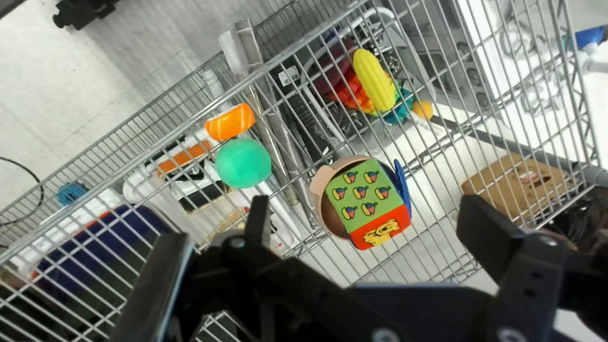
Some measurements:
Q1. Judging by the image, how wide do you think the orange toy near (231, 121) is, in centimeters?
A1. My estimate is 3.1 cm.

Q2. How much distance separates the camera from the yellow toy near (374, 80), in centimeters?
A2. It's about 44.6 cm away.

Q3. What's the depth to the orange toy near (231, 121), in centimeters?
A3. Maybe 41.5 cm.

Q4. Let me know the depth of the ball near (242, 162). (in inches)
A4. Close to 15.9 in.

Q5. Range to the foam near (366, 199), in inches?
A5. Close to 16.9 in.

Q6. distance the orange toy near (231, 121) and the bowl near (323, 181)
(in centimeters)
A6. Roughly 13.9 cm.

